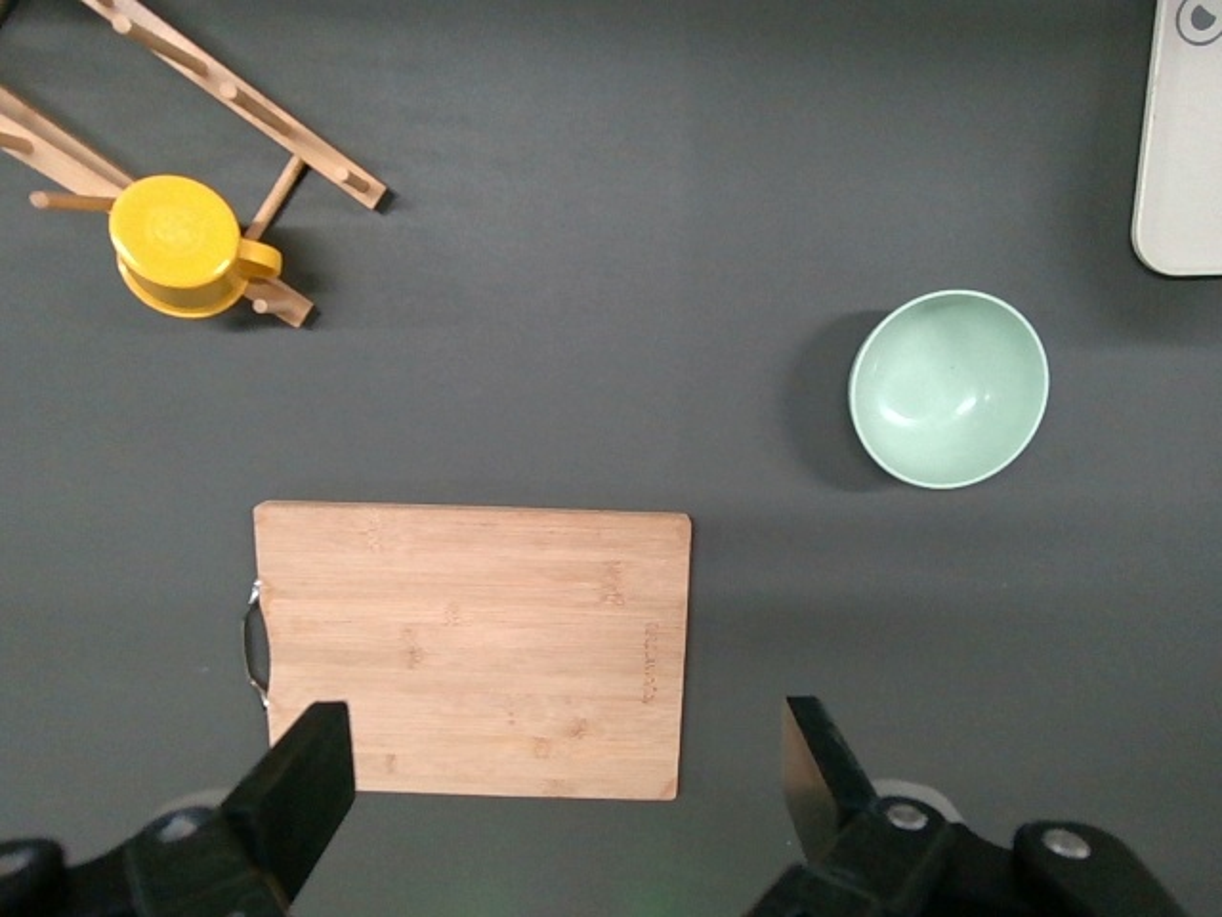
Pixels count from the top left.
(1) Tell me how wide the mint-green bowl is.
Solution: 5.2 inches
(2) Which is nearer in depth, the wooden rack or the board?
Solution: the wooden rack
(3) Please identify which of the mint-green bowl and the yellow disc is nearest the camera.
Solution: the yellow disc
